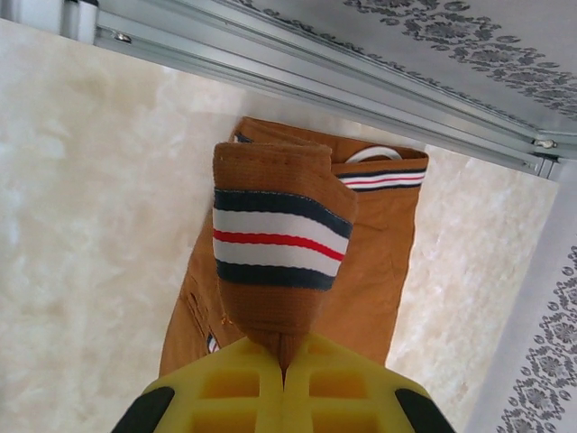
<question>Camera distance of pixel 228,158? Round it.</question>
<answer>~0.08 m.</answer>
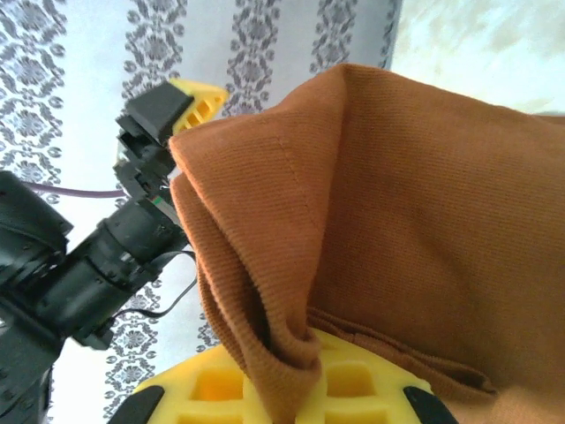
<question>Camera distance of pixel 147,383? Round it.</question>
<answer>~0.06 m.</answer>
